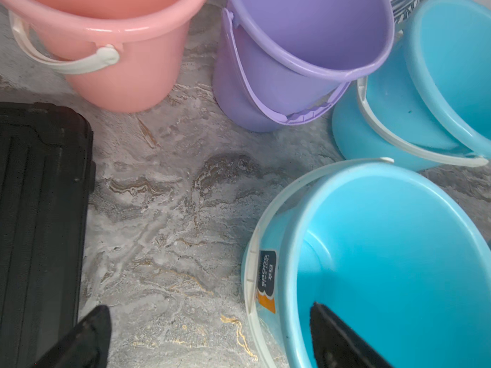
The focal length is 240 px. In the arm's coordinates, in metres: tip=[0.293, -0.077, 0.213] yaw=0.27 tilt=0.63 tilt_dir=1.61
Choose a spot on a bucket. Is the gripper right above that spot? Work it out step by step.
Bucket: at (112, 30)
Spot straight below the gripper: (185, 254)
Error right in the picture ≈ -0.068 m
Error up in the picture ≈ 0.180 m
Picture right, in the arm's axes = (cos(yaw), sin(yaw)) = (cos(0.27), sin(0.27)) = (0.964, 0.267)
Picture up, in the arm's axes = (-sin(yaw), cos(yaw)) = (-0.267, 0.964)
Move = error right × picture right + error up × picture up = -0.068 × (0.964, 0.267) + 0.180 × (-0.267, 0.964) = (-0.114, 0.155) m
Goal = tip + move = (0.293, -0.077) + (-0.114, 0.155) = (0.179, 0.078) m
Distance to move = √((-0.114)² + 0.155²) = 0.192 m
Lined up (within 0.02 m)? 0.192 ≥ 0.02, so no
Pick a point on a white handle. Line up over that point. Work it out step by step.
White handle: at (105, 57)
Spot straight below the gripper: (185, 254)
Error right in the picture ≈ -0.075 m
Error up in the picture ≈ 0.166 m
Picture right, in the arm's axes = (cos(yaw), sin(yaw)) = (cos(0.27), sin(0.27)) = (0.964, 0.267)
Picture up, in the arm's axes = (-sin(yaw), cos(yaw)) = (-0.267, 0.964)
Move = error right × picture right + error up × picture up = -0.075 × (0.964, 0.267) + 0.166 × (-0.267, 0.964) = (-0.117, 0.140) m
Goal = tip + move = (0.293, -0.077) + (-0.117, 0.140) = (0.176, 0.063) m
Distance to move = √((-0.117)² + 0.140²) = 0.182 m
Already lined up (within 0.02 m)? 0.182 ≥ 0.02, so no
